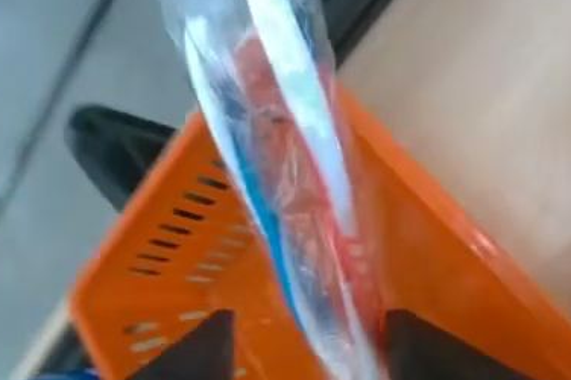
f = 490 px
Input: Going straight, would the gripper go more than 0.52 inches wide of the orange bin seen at x=225, y=271? Yes or no?
Output: Yes.
Input: Is the wrapped toothbrush seen at x=286, y=164 more than 0.7 inches distant from the gripper fingertips along a straight line? Yes or no?
Output: Yes.
Input: Is a 1 inch forward movement of the gripper going to undershoot the orange bin seen at x=225, y=271 with the fingertips? Yes or no?
Output: Yes.
